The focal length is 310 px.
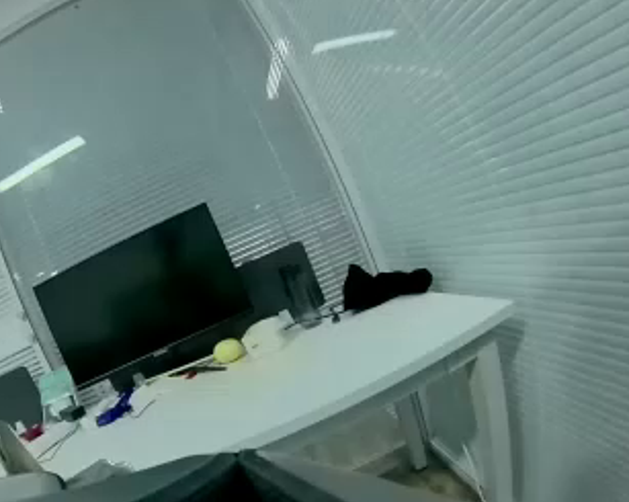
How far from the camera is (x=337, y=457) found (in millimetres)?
1172

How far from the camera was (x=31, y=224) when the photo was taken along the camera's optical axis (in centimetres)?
83.3

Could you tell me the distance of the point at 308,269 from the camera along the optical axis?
1023mm

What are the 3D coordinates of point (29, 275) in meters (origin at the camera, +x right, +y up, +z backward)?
(-1.007, -0.053, -0.815)

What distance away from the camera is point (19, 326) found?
79.9 centimetres

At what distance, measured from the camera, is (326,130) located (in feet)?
3.582

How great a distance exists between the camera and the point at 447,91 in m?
0.608

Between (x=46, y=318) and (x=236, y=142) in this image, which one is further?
(x=236, y=142)

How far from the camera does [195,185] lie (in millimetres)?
1007

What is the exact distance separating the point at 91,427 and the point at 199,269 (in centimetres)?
56.0

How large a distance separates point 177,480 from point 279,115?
1182mm

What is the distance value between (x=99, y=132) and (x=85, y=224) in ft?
1.139

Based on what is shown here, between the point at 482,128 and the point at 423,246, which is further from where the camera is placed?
the point at 423,246

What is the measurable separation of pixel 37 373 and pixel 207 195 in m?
0.947

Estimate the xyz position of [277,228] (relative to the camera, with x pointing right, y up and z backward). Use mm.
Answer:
(-124, 79, -1068)

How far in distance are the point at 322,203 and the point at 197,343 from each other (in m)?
0.643

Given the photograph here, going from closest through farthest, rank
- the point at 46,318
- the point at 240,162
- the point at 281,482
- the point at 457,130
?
1. the point at 281,482
2. the point at 457,130
3. the point at 46,318
4. the point at 240,162

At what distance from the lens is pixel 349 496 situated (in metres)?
0.065

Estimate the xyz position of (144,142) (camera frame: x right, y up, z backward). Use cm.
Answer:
(-57.4, 40.4, -97.1)

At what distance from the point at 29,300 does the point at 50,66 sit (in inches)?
37.43

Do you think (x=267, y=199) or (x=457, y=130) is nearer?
(x=457, y=130)

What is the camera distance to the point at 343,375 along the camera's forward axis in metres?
0.534

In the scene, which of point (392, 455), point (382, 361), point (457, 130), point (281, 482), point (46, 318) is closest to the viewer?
point (281, 482)
